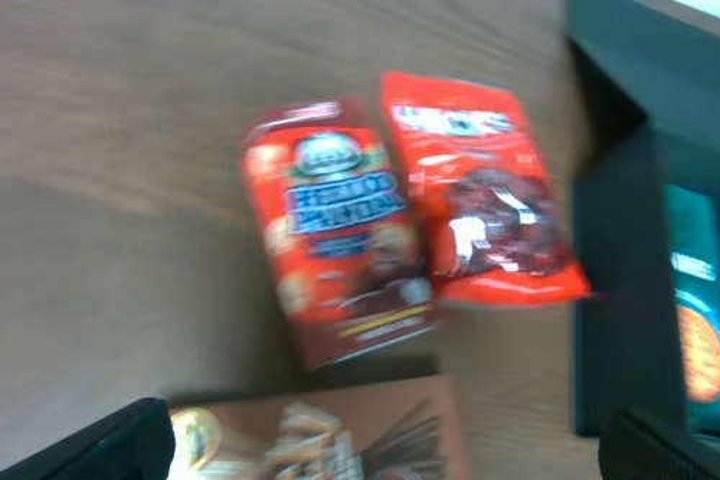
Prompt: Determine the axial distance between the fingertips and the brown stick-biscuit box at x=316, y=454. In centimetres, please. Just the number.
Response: 8.6

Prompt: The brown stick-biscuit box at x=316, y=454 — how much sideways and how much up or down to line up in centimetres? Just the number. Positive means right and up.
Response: (-3.1, -10.6)

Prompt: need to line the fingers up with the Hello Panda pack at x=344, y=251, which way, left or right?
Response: left

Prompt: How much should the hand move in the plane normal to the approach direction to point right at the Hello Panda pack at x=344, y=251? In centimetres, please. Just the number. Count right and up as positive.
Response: (-1.9, -2.9)

